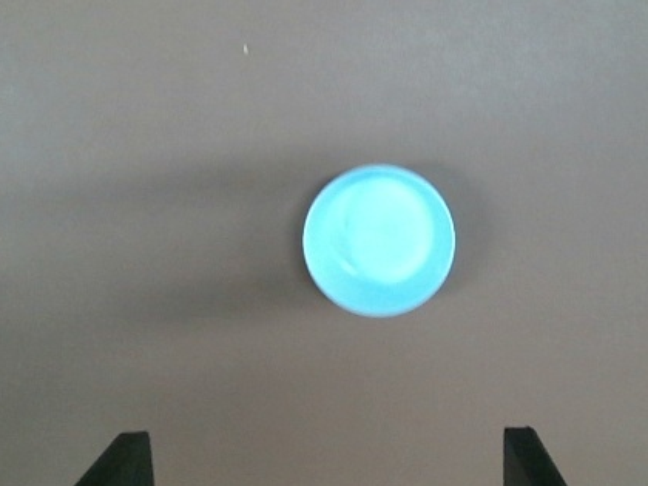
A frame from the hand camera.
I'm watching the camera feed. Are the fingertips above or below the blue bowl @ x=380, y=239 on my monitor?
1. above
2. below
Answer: 2. below
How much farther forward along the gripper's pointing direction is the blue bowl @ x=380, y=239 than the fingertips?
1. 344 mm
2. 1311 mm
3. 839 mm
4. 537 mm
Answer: 1. 344 mm
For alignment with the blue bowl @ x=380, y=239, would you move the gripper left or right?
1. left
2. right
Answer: 2. right
